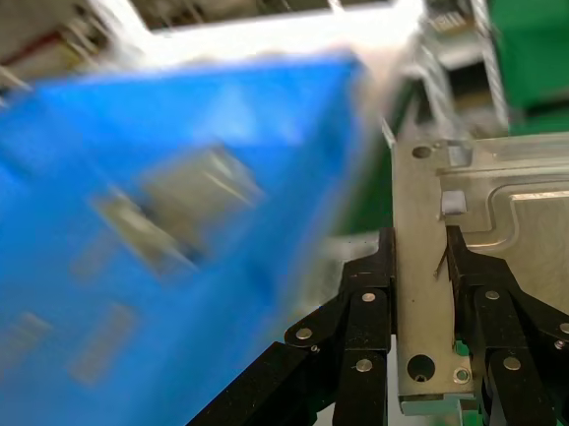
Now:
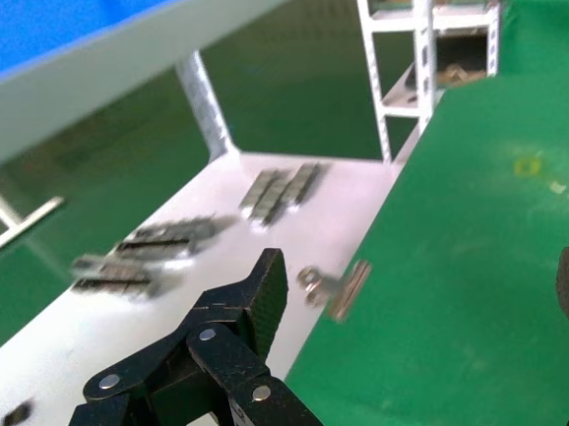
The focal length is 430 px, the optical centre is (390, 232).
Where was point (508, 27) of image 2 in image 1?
[506, 55]
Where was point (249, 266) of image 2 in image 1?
hidden
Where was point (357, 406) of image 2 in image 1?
out of view
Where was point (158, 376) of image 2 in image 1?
on the gripper
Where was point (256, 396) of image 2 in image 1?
on the gripper
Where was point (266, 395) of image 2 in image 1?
on the gripper
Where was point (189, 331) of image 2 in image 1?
on the gripper
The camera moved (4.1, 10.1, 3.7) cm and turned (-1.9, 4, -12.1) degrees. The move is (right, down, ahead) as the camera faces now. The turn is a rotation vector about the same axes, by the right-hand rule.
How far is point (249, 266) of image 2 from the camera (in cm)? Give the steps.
Match in image 1: hidden, so can't triangulate
Depth ≈ 64.3 cm
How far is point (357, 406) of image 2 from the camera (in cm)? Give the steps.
Match in image 1: out of view, so can't triangulate
Depth ≈ 33.2 cm
